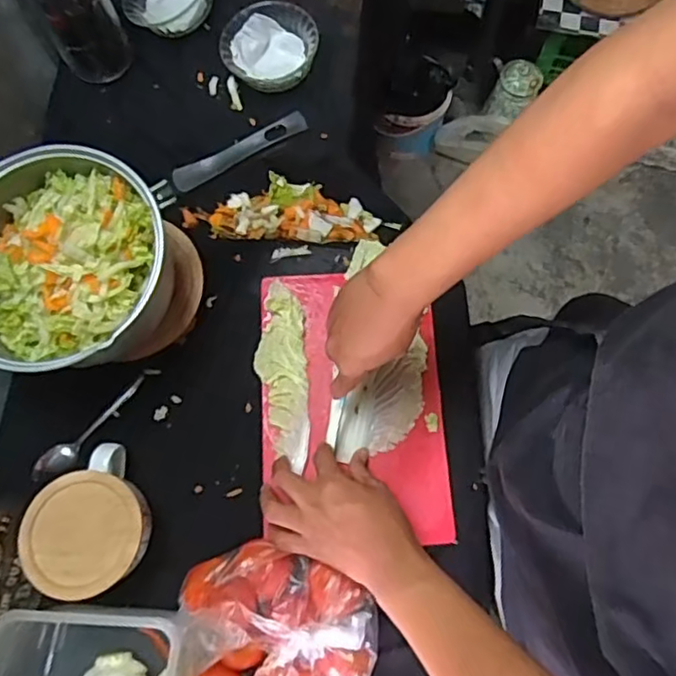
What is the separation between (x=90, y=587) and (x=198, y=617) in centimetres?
9.4

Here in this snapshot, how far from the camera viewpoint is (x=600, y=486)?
13.91 inches

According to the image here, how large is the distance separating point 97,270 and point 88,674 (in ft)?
1.134

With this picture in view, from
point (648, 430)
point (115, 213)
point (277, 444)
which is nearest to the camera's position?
point (648, 430)

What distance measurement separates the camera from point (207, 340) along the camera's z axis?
2.169 feet

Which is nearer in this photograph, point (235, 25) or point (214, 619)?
point (214, 619)

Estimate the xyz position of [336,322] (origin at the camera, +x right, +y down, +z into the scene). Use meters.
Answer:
(-0.001, -0.016, 0.523)

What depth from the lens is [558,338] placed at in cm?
53.5

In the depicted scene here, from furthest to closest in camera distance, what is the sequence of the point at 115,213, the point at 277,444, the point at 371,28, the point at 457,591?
1. the point at 371,28
2. the point at 277,444
3. the point at 115,213
4. the point at 457,591

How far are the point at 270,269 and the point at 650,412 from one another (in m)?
0.445

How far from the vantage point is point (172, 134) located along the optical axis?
0.686 metres

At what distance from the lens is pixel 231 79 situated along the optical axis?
0.688 m

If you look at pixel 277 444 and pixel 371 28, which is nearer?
pixel 277 444

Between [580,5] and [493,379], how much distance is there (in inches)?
34.69

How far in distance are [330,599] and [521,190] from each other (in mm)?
389

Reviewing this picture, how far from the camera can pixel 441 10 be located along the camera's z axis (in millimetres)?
1285

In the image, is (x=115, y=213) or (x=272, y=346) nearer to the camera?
(x=115, y=213)

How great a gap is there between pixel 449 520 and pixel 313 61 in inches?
20.13

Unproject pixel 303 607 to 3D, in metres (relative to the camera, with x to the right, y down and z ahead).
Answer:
(-0.029, 0.231, 0.569)

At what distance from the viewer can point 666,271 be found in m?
1.451

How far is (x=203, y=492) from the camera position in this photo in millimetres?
634

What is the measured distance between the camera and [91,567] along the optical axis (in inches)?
21.64

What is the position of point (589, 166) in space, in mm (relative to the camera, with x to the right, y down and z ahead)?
(152, -105, 355)
